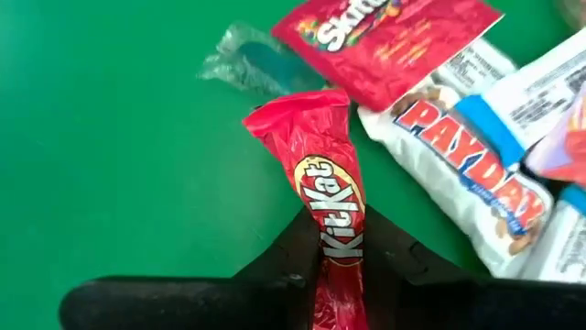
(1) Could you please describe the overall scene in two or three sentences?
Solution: A gripper with dark fingers is at a red KitKat package above a green surface. Other wrapped sweets, including a red Skittles packet and a white PayDay package, lie towards the upper right. The left side of the surface is mostly empty.
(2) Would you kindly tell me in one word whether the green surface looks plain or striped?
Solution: Plain
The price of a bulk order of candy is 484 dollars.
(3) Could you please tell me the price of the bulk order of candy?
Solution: The bulk order of candy is priced at 484 dollars.
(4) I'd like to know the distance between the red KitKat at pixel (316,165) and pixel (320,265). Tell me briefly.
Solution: ~3.1 cm
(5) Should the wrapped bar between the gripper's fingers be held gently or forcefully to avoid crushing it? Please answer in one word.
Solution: Gently
